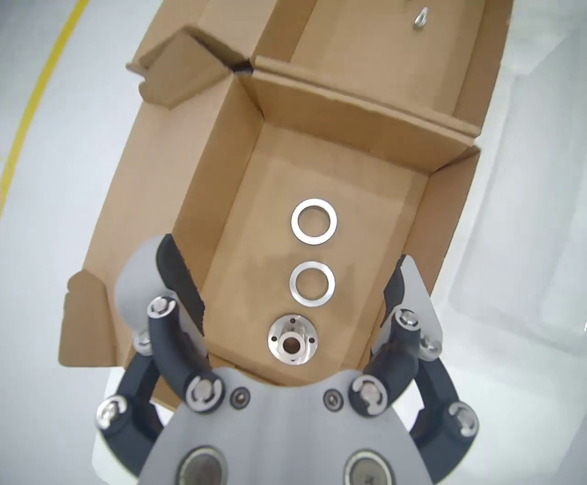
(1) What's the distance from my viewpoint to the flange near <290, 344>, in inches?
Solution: 9.7 in.
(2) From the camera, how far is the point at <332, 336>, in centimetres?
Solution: About 24.6 cm from the camera.
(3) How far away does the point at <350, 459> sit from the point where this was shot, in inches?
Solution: About 1.9 in from the camera.
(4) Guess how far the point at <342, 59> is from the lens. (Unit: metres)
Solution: Maybe 0.252 m.
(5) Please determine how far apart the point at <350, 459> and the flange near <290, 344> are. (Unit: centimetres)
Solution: I get 20.8 cm.
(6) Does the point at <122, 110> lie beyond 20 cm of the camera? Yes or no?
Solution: Yes
